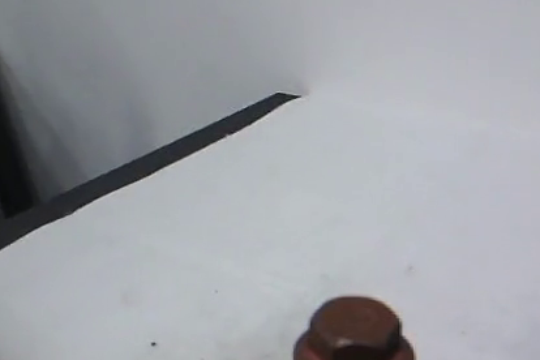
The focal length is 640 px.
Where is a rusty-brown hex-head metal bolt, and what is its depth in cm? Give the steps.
Location: (352, 352)
Opposite edges: (295, 347), (410, 347)
Size in pixels = 410 - 295 = 115 px
Physical size ≈ 1.9 cm
Depth = focal length * physical size / size in pixels = 640 * 1.9 / 115 = 10.6 cm
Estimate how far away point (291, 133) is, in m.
0.773
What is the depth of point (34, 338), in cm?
47.1
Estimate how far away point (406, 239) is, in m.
0.551
